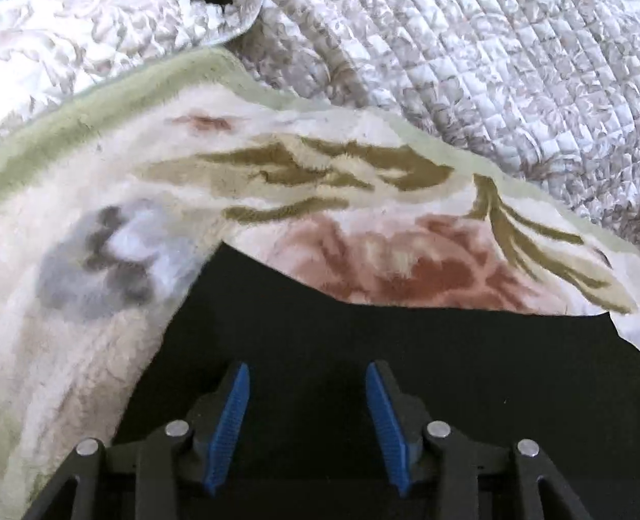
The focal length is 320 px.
**Pixel (x=117, y=378) and pixel (x=321, y=232): which one is nearer to the camera?**
Pixel (x=117, y=378).

**What depth does the camera see the floral blanket at (x=54, y=344) at?**
9.3cm.

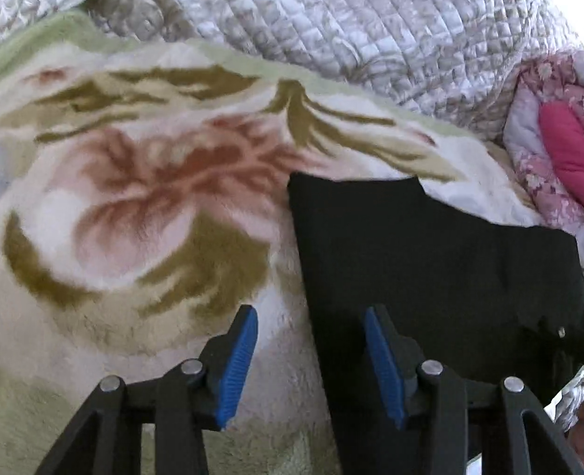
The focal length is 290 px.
**Pixel (x=312, y=378) and the floral blanket at (x=136, y=205): which one is nearer to the camera?**
Pixel (x=312, y=378).

**What depth does the camera see pixel (x=291, y=380) at?**
12.4cm.

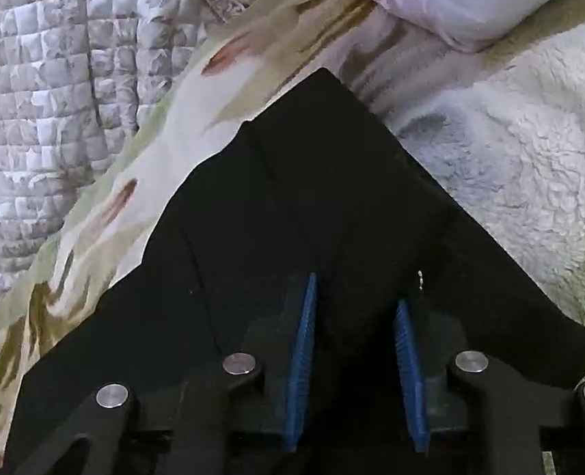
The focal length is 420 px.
**Pixel (x=461, y=251) and pixel (x=123, y=93): which one is nearer to the camera?**
Pixel (x=461, y=251).

**What depth does the camera see pixel (x=429, y=146) at?**
16.3cm.

